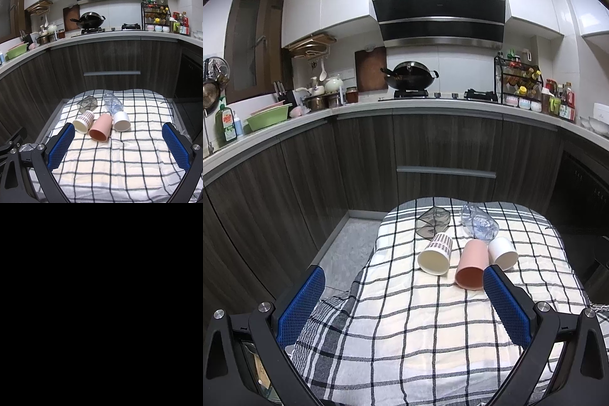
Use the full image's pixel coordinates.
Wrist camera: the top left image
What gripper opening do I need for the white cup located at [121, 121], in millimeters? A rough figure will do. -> 66 mm
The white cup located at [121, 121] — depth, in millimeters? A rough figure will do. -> 423 mm
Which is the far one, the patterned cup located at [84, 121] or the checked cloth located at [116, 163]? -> The patterned cup
